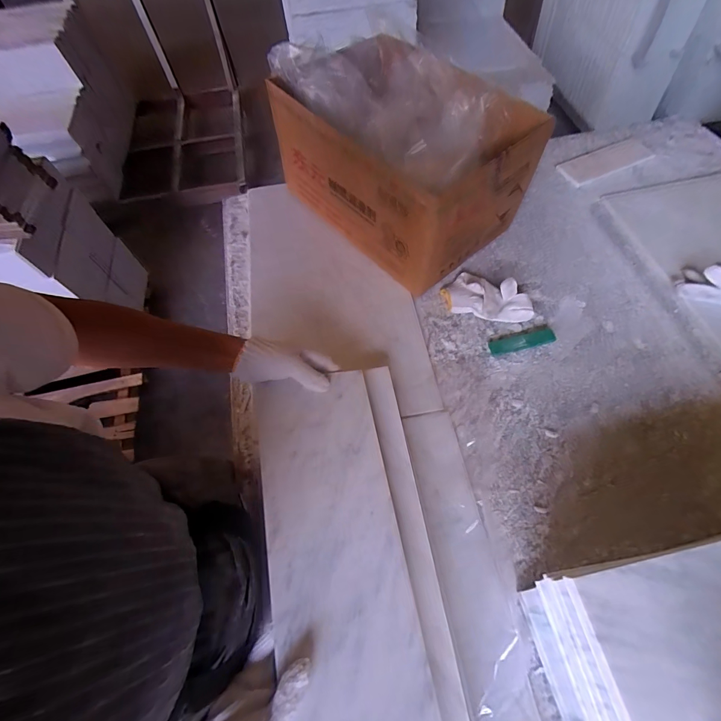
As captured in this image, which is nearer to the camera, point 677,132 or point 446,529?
point 446,529

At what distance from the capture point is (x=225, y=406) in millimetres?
1490

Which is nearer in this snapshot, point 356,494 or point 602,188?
point 356,494

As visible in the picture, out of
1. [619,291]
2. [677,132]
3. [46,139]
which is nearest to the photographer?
[619,291]

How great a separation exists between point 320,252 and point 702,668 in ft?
2.56

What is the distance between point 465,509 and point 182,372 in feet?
4.36

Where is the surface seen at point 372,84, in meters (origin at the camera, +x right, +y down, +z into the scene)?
(0.023, -0.532, 0.690)

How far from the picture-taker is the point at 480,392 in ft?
1.93

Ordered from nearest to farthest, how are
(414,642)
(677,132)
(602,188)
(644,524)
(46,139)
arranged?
(414,642) → (644,524) → (602,188) → (677,132) → (46,139)

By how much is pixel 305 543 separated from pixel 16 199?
1.36 m

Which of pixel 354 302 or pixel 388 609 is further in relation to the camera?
pixel 354 302

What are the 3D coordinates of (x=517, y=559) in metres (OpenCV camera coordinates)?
(0.210, 0.266, 0.475)

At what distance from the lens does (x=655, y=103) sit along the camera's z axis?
1.90m

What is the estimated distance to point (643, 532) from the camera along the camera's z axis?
48.2cm

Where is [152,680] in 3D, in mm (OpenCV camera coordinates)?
(-122, 186, 208)

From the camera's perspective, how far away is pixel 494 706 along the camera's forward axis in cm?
39.8

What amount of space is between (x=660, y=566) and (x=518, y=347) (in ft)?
1.14

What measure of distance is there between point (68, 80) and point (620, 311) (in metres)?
2.75

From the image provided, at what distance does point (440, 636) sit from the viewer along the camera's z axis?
0.41 meters

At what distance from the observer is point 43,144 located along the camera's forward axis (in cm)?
183.7

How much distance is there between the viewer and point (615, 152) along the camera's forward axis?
84.5 centimetres

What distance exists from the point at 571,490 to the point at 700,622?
7.51 inches

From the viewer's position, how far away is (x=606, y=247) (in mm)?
725
